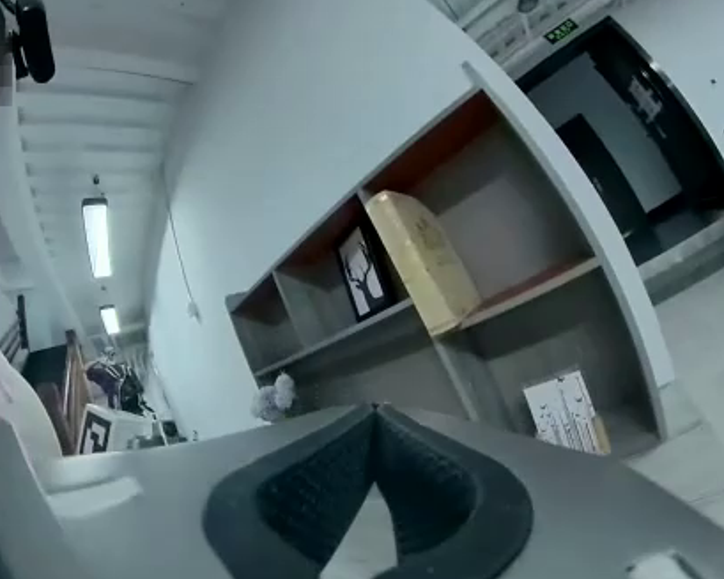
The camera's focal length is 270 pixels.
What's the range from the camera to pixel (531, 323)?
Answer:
About 16.9 inches.
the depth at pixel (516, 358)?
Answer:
About 18.0 inches.
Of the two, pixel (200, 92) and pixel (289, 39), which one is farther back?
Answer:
Pixel (200, 92).
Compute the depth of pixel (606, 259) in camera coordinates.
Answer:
About 9.6 inches.
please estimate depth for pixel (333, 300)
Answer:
About 28.1 inches.
